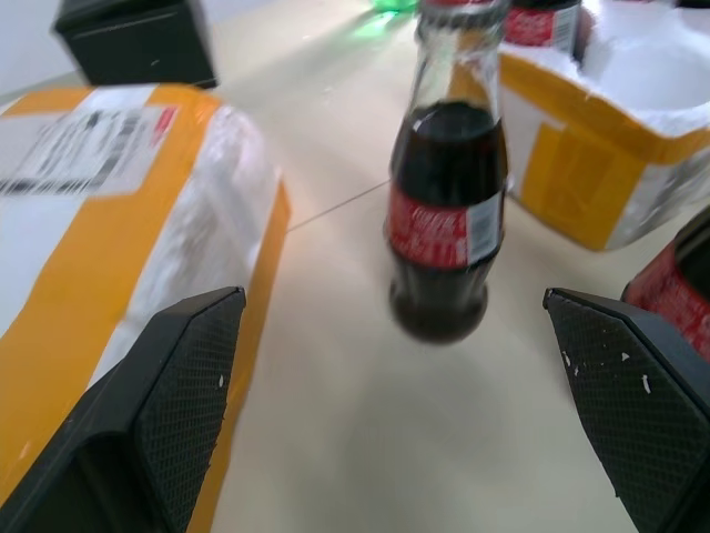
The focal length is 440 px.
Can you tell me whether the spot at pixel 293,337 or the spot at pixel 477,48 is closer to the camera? the spot at pixel 477,48
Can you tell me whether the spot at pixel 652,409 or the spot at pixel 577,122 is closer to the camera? the spot at pixel 652,409
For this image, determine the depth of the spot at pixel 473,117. 16.2 centimetres
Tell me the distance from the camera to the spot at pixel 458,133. 16.3 centimetres
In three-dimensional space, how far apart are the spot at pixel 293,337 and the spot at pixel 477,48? 17.9 centimetres
